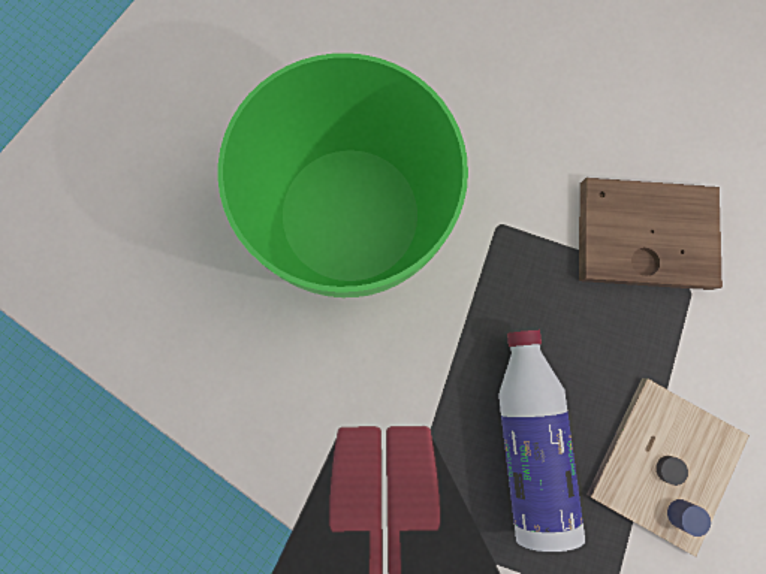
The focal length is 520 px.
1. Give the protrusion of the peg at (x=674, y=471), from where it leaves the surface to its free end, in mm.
10 millimetres.
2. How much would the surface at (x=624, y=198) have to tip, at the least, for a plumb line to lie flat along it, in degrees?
90 deg.
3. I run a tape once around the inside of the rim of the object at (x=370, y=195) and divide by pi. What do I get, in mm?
184 millimetres.
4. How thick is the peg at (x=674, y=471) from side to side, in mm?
25 millimetres.
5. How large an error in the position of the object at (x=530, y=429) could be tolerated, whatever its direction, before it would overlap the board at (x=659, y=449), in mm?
23 millimetres.
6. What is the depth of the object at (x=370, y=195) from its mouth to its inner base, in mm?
125 millimetres.
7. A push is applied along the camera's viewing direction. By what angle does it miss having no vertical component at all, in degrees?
82 deg.
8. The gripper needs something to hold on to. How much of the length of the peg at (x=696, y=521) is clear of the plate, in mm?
23 millimetres.
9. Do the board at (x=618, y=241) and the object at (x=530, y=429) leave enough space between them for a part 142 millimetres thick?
No.
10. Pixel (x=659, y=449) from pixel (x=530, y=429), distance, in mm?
145 millimetres.
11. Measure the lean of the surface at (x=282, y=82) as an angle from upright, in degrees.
2 deg.
